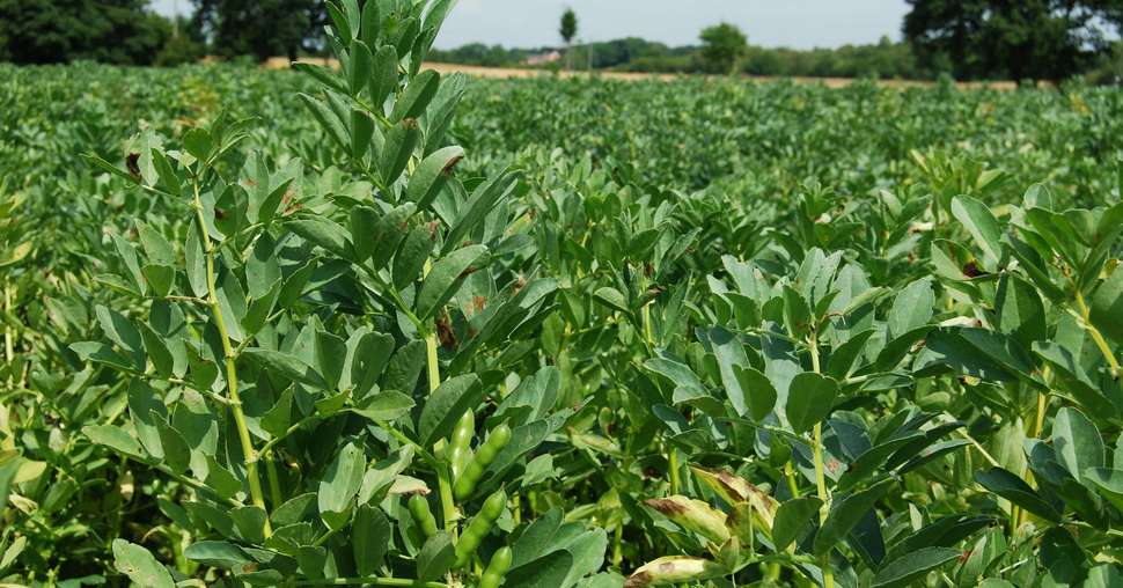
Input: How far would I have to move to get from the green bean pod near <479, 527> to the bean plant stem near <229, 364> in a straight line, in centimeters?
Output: 28.6 cm
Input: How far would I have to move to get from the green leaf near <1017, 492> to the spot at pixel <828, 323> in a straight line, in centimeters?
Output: 24.9 cm
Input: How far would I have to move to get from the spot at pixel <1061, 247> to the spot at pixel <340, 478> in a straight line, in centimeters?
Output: 65.2 cm
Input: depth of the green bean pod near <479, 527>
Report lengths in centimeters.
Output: 118.1 cm
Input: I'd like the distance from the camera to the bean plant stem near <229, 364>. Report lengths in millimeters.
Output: 1273 mm
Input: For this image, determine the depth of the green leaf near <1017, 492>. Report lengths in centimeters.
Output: 115.6 cm
